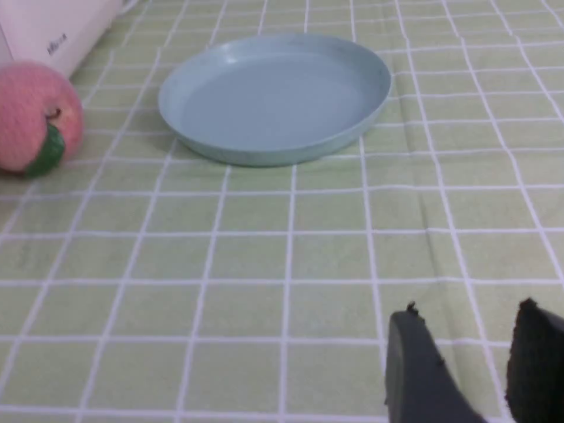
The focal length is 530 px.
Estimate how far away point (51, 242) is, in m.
0.349
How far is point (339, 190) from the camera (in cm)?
35.3
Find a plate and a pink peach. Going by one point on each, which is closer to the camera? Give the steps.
Plate: pixel (272, 100), depth ≈ 44.4 cm
Pink peach: pixel (24, 104), depth ≈ 35.9 cm
Comparison: 35.9 < 44.4
Answer: pink peach
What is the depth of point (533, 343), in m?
0.098
